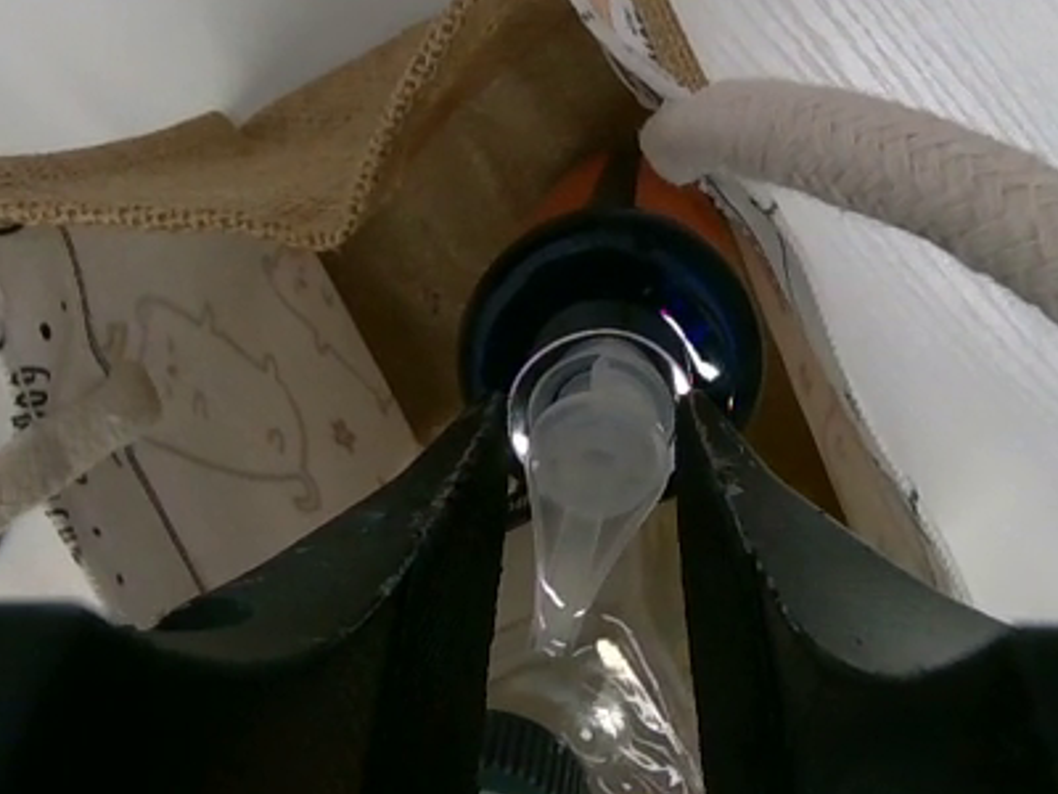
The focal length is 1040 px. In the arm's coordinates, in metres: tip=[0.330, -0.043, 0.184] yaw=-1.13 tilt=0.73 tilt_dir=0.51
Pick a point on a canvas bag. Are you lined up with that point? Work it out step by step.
Canvas bag: at (316, 342)
Where the gripper would land if it went straight down: (587, 406)
Offset right in the image ≈ -0.084 m
Offset up in the image ≈ -0.022 m (measured in the arm's xy plane; from this camera angle, the point appears above the landing spot)
Image right, in the arm's axes = (cos(yaw), sin(yaw)) = (cos(-1.13), sin(-1.13)) = (0.427, -0.904)
Image up, in the arm's axes = (-sin(yaw), cos(yaw)) = (0.904, 0.427)
Move = offset right * image right + offset up * image up = -0.084 * (0.427, -0.904) + (-0.022) * (0.904, 0.427) = (-0.056, 0.067) m
Target = tip + move = (0.330, -0.043) + (-0.056, 0.067) = (0.274, 0.024) m
Length of the move = sqrt((-0.056)^2 + 0.067^2) = 0.087 m
Lined up (within 0.02 m)? 0.087 >= 0.02, so no
